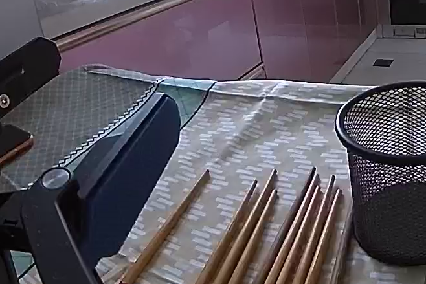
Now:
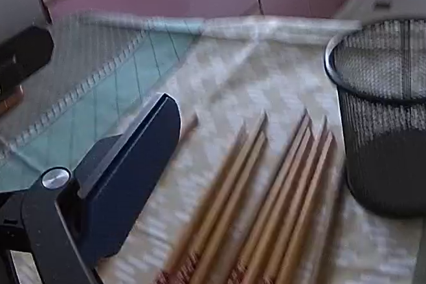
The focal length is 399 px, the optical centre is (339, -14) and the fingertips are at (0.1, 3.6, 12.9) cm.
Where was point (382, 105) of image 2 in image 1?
[388, 161]
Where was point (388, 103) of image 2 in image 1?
[393, 159]
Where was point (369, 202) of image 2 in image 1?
[376, 251]
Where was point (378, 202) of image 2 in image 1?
[384, 250]
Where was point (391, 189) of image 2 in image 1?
[397, 239]
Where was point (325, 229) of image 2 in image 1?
[335, 277]
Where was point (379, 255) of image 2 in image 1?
out of view
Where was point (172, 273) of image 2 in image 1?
out of view
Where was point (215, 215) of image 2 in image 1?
[230, 264]
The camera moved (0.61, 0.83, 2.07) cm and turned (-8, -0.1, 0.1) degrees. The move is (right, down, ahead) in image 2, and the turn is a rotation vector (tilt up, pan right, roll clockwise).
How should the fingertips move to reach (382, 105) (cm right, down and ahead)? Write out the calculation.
In image 1: (388, 161)
Lens distortion: too large to triangulate
Depth by eye ≈ 17.9 cm
Right of the camera ≈ 2.0 cm
Down from the camera ≈ 5.6 cm
From the fingertips = (right, down, depth) - fingertips = (2.0, 5.6, 17.9) - (0.1, 3.6, 12.9) = (1.9, 2.0, 5.0) cm
Between the fingers? no
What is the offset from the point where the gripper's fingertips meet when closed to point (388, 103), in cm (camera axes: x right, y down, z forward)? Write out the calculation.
In image 1: (393, 159)
Lens distortion: too large to triangulate
Depth by eye ≈ 17.6 cm
Right of the camera ≈ 2.2 cm
Down from the camera ≈ 5.4 cm
From the fingertips = (right, down, depth) - fingertips = (2.2, 5.4, 17.6) - (0.1, 3.6, 12.9) = (2.1, 1.8, 4.7) cm
Between the fingers? no
